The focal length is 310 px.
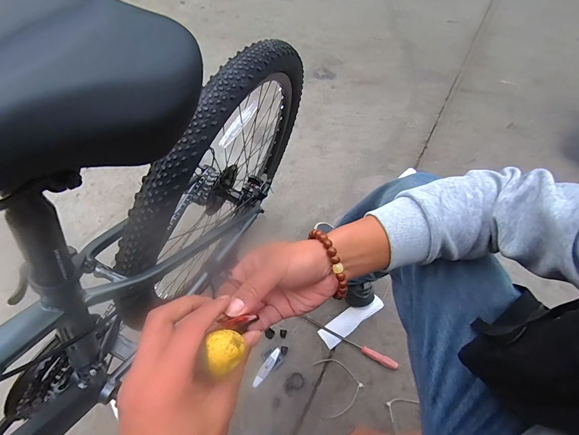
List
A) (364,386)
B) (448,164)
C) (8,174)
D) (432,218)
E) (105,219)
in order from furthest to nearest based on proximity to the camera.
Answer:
(448,164)
(105,219)
(364,386)
(432,218)
(8,174)

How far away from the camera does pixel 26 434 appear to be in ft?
1.285

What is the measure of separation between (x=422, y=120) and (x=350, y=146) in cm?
40.0

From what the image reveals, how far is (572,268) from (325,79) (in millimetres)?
1477

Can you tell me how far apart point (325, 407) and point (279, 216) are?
578 mm

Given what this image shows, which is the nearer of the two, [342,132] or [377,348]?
[377,348]

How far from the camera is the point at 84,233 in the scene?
3.364 ft

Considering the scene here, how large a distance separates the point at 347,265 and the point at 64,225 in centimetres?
104.7

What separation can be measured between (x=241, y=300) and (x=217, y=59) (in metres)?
1.664

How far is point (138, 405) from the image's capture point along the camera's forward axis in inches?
8.42

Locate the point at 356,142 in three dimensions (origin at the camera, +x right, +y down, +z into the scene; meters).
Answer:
(0.280, -0.312, 1.283)

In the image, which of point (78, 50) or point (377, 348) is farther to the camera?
point (377, 348)

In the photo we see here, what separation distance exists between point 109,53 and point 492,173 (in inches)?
16.35

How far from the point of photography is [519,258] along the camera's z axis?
1.090 ft

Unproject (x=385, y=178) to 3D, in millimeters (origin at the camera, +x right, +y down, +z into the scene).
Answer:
(370, -151, 1193)

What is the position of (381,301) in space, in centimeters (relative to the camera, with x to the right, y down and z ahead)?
(26.9, 24.4, 90.3)

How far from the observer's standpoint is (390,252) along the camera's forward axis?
0.350 m

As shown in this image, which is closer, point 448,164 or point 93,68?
point 93,68

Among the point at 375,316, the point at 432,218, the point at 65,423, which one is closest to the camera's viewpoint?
the point at 432,218

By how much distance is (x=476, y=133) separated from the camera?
1323mm

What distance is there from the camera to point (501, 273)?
45.4 cm

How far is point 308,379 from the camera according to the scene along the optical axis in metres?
0.812

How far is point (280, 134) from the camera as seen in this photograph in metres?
0.889
